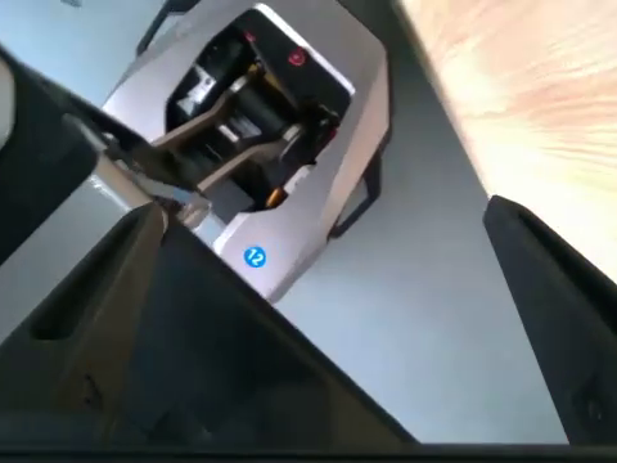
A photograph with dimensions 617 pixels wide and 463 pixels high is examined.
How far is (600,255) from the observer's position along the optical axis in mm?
371

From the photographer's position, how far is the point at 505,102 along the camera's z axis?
0.385 meters

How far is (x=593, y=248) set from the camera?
0.381m

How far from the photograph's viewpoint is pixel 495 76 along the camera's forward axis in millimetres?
374
